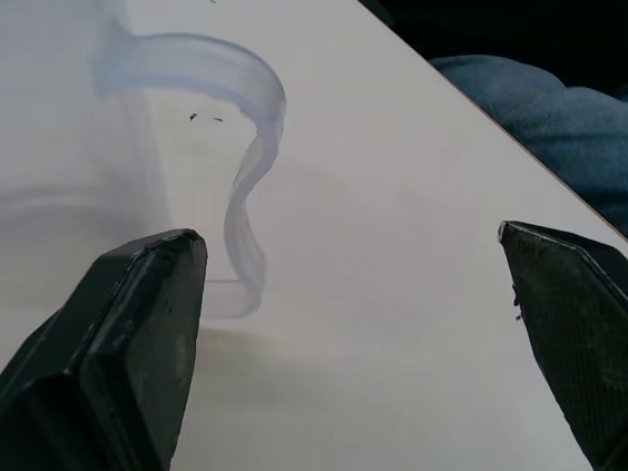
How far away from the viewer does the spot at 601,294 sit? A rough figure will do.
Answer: 6cm
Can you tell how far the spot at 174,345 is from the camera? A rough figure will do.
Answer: 8cm
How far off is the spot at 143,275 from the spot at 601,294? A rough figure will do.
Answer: 7cm
